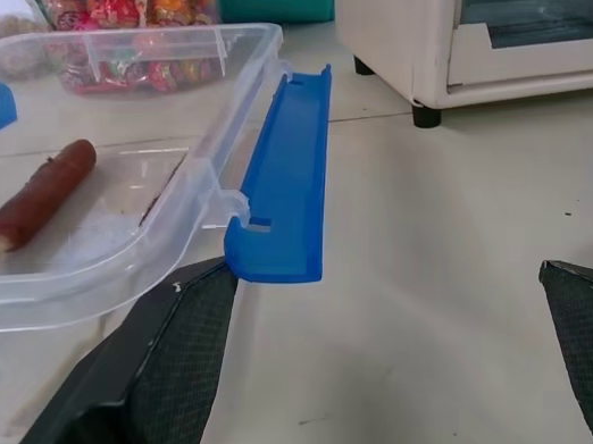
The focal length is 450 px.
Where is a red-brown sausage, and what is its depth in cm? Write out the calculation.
Pixel: (44, 190)
Edges: (31, 178), (59, 206)
Span in pixels = √((59 − 31)² + (206 − 178)²) = 40 px
Actual span ≈ 1.8 cm
Distance = focal length × actual span ÷ span in pixels = 450 × 1.8 ÷ 40 = 20.2 cm
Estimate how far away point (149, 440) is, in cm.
6.1
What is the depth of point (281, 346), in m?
0.149
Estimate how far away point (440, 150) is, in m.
0.264
